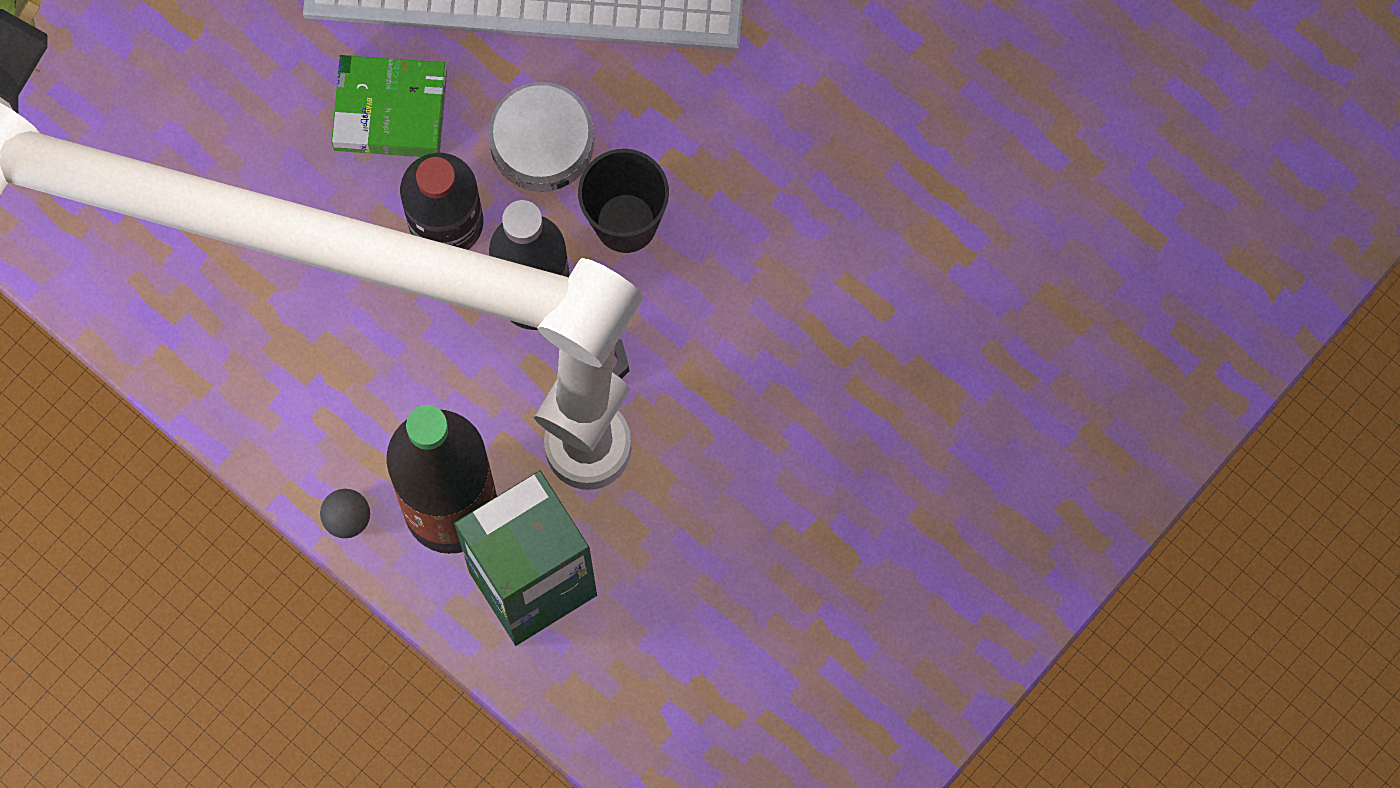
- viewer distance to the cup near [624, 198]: 3.74 metres
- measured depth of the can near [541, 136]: 3.72 metres
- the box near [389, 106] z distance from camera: 3.73 metres
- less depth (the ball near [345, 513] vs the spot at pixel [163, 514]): the ball near [345, 513]
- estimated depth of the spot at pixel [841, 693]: 3.65 metres
